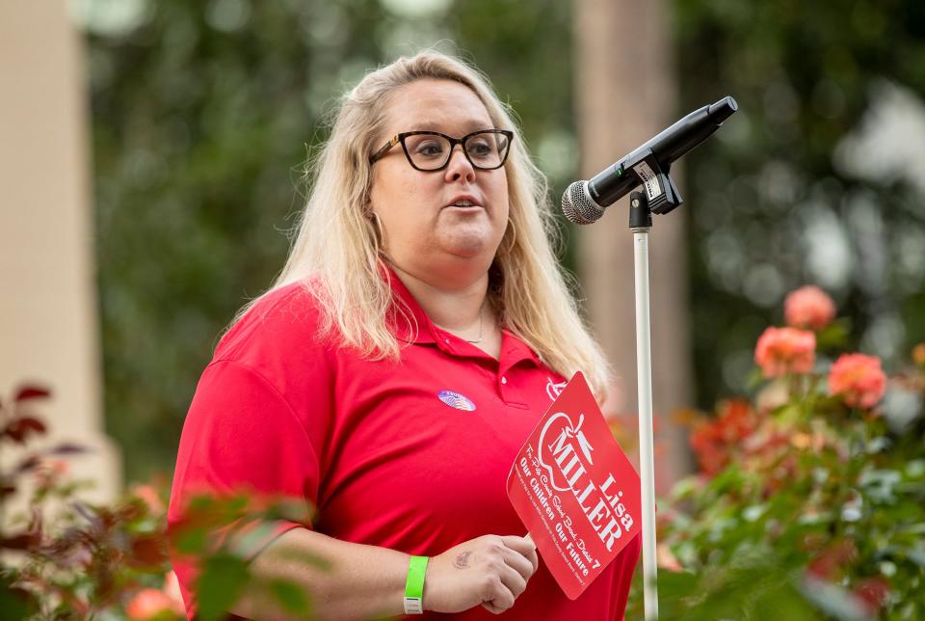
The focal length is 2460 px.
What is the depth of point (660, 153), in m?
4.195
